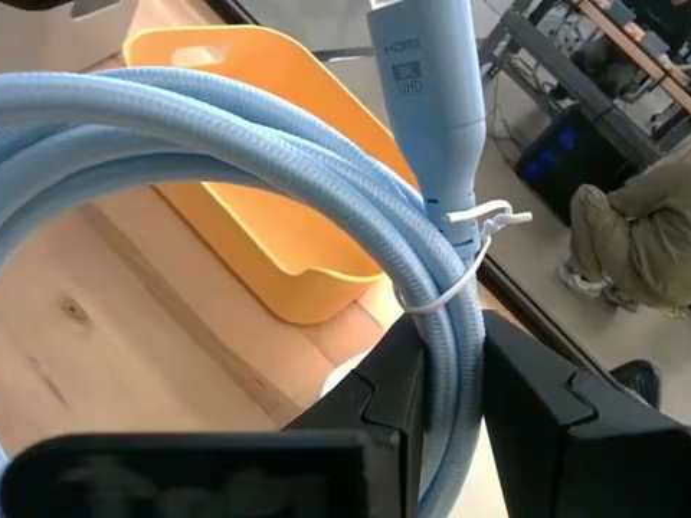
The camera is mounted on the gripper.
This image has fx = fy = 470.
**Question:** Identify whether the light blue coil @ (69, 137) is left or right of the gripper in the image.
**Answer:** left

